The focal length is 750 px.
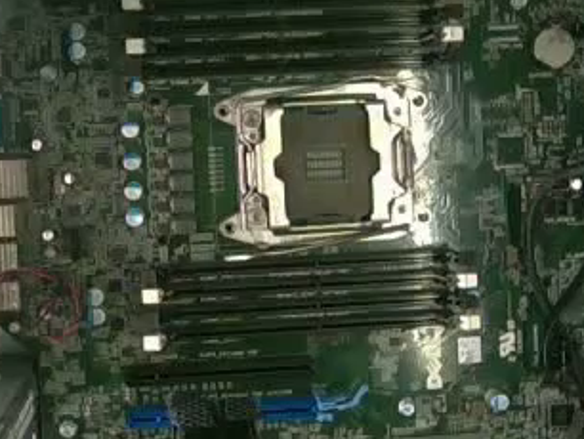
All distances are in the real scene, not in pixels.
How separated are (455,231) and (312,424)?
11.7 centimetres

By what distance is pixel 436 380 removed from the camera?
0.38 metres

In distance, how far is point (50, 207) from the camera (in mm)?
345

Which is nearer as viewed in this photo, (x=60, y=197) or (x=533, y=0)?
(x=60, y=197)

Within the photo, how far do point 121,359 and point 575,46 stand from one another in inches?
10.53

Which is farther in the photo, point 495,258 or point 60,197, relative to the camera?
point 495,258

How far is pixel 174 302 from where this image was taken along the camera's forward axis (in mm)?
355

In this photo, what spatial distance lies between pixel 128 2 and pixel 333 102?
10.7 cm

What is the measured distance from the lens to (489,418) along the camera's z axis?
0.39 meters

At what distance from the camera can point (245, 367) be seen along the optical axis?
366mm

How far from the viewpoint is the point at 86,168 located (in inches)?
13.67

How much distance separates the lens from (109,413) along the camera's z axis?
1.173 feet

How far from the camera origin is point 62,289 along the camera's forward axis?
34.8cm

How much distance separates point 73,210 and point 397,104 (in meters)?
0.16

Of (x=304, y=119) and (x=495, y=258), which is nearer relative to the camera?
(x=304, y=119)

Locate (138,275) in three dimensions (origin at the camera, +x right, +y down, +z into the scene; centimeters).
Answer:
(-7.3, 2.7, 35.4)

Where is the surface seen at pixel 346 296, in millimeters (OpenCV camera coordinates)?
(25, 37, 371)

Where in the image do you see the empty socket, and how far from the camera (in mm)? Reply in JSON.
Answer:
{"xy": [323, 168], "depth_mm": 364}
